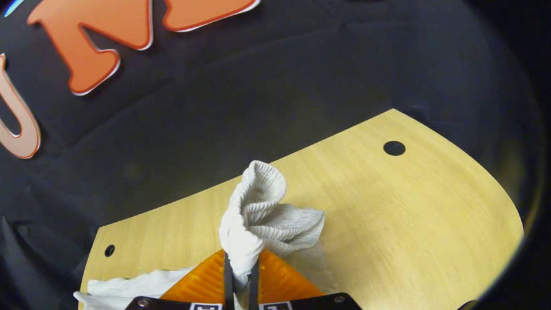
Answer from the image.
For my depth test, please say which of the surface at (190, 295) and the surface at (299, 182) is the farther object.
the surface at (299, 182)
From where this photo was taken, how far away is the surface at (226, 281)?
88 millimetres
distance from the surface at (299, 182) to the surface at (226, 281)?
296 millimetres
